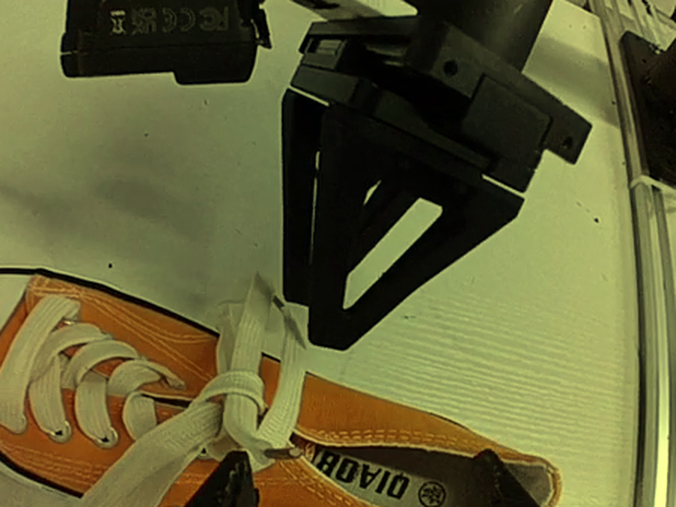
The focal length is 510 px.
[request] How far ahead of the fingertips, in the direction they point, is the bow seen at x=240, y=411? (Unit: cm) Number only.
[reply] 3.0
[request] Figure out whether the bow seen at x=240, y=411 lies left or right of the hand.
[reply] left
